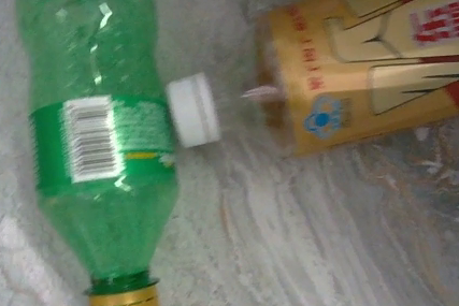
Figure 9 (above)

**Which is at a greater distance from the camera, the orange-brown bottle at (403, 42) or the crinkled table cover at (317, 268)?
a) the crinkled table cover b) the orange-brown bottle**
a) the crinkled table cover

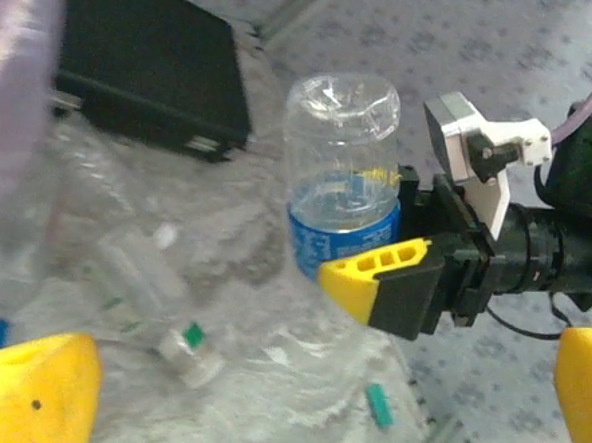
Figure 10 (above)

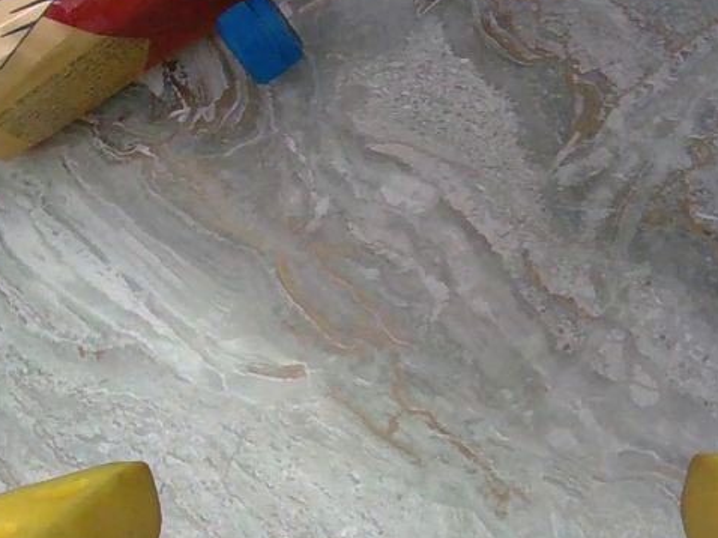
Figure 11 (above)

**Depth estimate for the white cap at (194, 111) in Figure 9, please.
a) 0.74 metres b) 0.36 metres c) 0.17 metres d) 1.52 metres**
c) 0.17 metres

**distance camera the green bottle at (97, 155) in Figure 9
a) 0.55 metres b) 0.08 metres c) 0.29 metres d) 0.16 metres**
d) 0.16 metres

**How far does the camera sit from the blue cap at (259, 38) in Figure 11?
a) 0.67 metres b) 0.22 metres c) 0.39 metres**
b) 0.22 metres

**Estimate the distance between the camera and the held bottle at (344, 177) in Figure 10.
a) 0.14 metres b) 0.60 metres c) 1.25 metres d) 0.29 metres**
d) 0.29 metres

